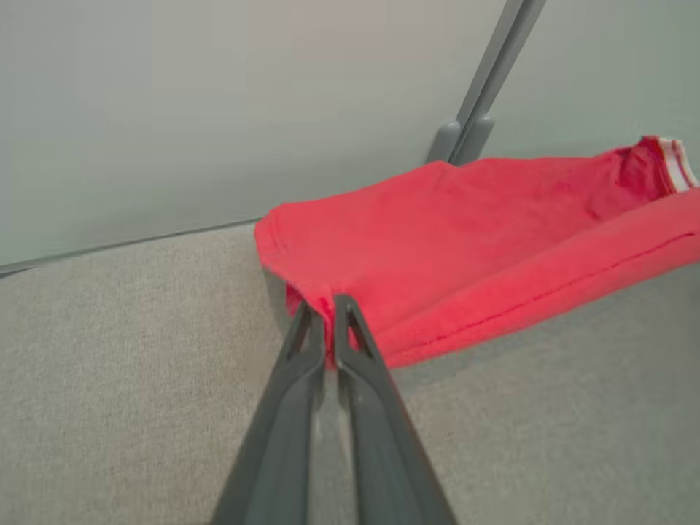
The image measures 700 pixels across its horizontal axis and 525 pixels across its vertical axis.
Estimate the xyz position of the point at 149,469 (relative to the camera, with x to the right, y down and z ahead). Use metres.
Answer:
(-0.093, 0.096, 0.155)

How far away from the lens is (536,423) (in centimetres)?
18.9

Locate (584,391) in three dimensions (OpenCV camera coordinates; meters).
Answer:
(0.135, 0.075, 0.203)

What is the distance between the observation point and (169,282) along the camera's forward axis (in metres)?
0.21

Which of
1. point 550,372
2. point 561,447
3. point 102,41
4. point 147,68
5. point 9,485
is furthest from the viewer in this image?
point 147,68

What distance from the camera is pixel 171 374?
0.18m

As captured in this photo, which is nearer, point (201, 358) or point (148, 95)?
point (201, 358)

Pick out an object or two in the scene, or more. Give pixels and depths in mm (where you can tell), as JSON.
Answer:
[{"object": "grey fabric bench", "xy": [55, 380], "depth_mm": 171}, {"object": "soft red-and-white knit garment", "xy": [456, 240]}]

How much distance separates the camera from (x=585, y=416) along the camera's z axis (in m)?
0.20

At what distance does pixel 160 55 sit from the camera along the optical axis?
0.927ft

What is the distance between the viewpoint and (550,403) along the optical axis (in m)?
0.20

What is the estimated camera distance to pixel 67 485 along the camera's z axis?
14.5cm

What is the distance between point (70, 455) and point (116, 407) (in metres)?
0.03

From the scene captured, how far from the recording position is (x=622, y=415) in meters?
0.20

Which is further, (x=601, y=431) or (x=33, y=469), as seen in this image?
(x=601, y=431)

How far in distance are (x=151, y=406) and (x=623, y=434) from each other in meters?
0.26

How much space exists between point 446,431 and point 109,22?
351 mm
